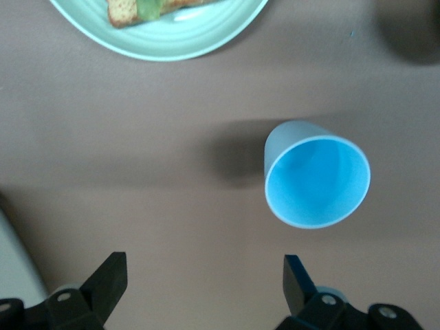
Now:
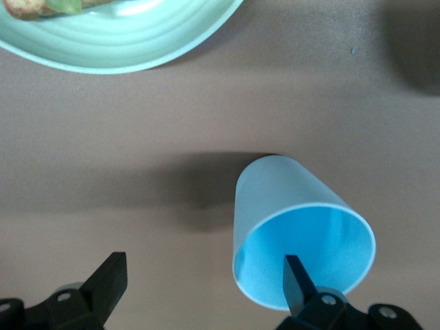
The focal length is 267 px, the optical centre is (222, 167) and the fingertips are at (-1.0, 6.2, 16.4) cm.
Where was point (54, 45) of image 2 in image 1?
[135, 44]
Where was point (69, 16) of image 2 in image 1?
[145, 23]
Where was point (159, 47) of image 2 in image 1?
[206, 40]
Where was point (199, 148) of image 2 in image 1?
[235, 118]
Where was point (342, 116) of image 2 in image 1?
[347, 87]
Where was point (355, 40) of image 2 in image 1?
[353, 25]
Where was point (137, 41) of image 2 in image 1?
[190, 37]
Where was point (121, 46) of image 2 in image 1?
[179, 42]
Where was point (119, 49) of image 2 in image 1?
[178, 44]
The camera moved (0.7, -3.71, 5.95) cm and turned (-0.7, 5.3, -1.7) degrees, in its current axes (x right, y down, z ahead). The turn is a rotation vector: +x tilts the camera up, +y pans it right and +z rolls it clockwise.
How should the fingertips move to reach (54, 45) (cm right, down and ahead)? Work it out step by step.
In image 1: (135, 44)
Lens distortion: small
Without the rotation = (135, 44) rotated by (0.7, -5.3, 1.7) degrees = (110, 33)
Shift in x = 110 - 54 = 56 px
Pixels from centre = 110 - 222 = -112 px
Depth = (focal length * move right - pixels from centre * move ahead) / shift = (267 * 0.7 - (-112) * 5.95) / 56 = (186.9 - (-666.4)) / 56 = 853.3 / 56 = 15.2 cm
Right of the camera = (x - centre x) * depth / focal length = (54 - 222) * 15.2 / 267 = -9.6 cm
Down from the camera = (y - centre y) * depth / focal length = (45 - 167) * 15.2 / 267 = -6.9 cm
From the fingertips = (right, down, depth) - fingertips = (-9.6, -6.9, 15.2) - (-1.0, 6.2, 16.4) = (-8.6, -13.1, -1.2) cm
Would closing now pinch that exact spot? no
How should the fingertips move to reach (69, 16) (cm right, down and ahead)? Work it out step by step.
In image 1: (145, 23)
Lens distortion: small
Without the rotation = (145, 23) rotated by (0.7, -5.3, 1.7) degrees = (121, 11)
Shift in x = 121 - 69 = 52 px
Pixels from centre = 121 - 222 = -101 px
Depth = (focal length * move right - pixels from centre * move ahead) / shift = (267 * 0.7 - (-101) * 5.95) / 52 = (186.9 - (-600.95)) / 52 = 787.85 / 52 = 15.2 cm
Right of the camera = (x - centre x) * depth / focal length = (69 - 222) * 15.2 / 267 = -8.7 cm
Down from the camera = (y - centre y) * depth / focal length = (16 - 167) * 15.2 / 267 = -8.6 cm
From the fingertips = (right, down, depth) - fingertips = (-8.7, -8.6, 15.2) - (-1.0, 6.2, 16.4) = (-7.7, -14.8, -1.2) cm
Would closing now pinch that exact spot? no
